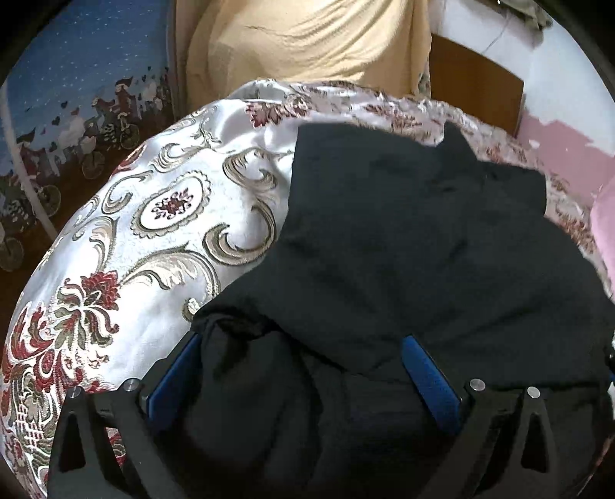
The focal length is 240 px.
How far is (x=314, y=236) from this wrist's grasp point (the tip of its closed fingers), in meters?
0.05

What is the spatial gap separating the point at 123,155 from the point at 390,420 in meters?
0.92

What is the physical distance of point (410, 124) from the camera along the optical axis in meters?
0.41

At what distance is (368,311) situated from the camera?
129 millimetres

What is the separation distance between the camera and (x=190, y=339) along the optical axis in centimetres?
10.1

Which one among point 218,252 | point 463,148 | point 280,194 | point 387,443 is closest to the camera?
point 387,443

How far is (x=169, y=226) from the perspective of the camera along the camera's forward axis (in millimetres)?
150

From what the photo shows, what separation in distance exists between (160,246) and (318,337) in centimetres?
11.7

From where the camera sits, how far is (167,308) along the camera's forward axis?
11.3 cm

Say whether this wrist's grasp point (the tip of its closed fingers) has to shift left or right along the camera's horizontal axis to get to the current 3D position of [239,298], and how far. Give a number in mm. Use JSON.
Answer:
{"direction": "left", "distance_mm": 34}

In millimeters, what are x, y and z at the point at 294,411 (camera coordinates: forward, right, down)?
(104, -5, 73)

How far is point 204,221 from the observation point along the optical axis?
0.16 m

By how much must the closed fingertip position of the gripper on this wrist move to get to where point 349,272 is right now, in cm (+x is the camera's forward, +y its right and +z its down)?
(0.1, 2.6, -3.2)

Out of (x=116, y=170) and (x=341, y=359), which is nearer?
(x=341, y=359)

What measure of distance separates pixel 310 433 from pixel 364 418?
0.093 feet

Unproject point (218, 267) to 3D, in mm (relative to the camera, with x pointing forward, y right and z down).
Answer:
(135, -51, 0)

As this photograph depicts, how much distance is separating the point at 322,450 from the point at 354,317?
75 mm

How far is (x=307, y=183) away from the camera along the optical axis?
0.16 meters

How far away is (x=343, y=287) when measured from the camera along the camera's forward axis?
0.428 ft

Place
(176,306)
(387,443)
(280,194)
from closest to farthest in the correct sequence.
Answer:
1. (387,443)
2. (176,306)
3. (280,194)

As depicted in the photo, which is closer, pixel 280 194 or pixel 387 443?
pixel 387 443

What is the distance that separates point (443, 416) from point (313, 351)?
0.263ft

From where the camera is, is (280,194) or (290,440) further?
(280,194)

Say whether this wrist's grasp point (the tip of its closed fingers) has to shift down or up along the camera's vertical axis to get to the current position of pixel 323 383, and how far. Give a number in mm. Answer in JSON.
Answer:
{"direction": "down", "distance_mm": 29}

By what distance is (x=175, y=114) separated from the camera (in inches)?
30.25

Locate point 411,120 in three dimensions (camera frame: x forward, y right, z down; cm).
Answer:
(43.8, 25.3, -35.1)

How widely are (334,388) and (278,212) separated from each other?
0.13 meters
